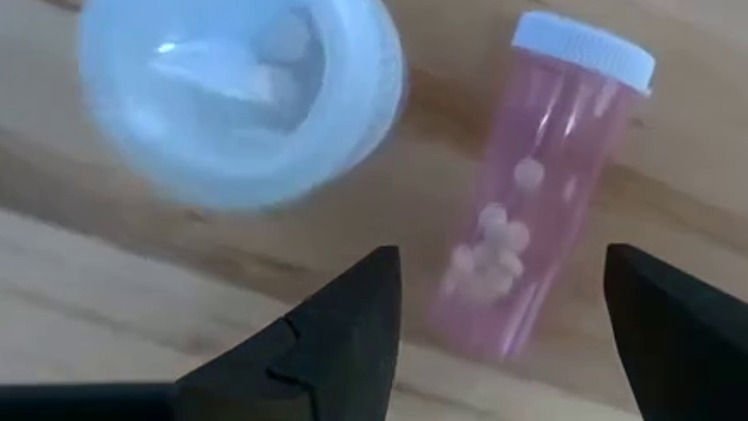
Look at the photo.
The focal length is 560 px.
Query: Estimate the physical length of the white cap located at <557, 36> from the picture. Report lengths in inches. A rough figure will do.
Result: 1
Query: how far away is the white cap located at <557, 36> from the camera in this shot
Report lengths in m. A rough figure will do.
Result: 0.11
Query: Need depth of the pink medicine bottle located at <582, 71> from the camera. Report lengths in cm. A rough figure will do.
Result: 12
